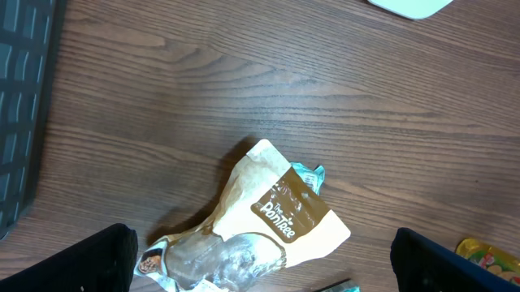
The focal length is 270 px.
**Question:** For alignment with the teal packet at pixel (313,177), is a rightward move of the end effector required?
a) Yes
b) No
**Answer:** a

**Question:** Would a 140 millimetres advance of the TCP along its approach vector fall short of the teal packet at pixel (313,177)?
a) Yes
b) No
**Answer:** a

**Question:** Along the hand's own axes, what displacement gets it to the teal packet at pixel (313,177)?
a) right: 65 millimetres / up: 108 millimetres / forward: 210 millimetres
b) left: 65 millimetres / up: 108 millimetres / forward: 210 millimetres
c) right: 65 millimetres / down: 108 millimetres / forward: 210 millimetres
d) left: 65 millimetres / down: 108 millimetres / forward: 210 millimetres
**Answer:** c

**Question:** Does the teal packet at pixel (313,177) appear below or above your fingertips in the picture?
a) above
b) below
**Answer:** a

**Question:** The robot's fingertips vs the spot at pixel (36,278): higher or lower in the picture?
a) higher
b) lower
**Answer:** a

